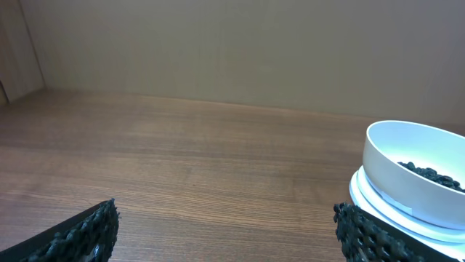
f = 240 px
sideways move to the scale near x=445, y=239 (cm; use signs: + is right): 23.6
the scale near x=445, y=239 vertical misalignment, end effector frame (cm; positive means down): 15.0
side shift to align with the white bowl near x=401, y=141 (cm; positive means right): 25.9
forward gripper travel left to the scale near x=445, y=239 (cm): 11.1
fingertip plane to the white bowl near x=401, y=141 (cm): 24.6
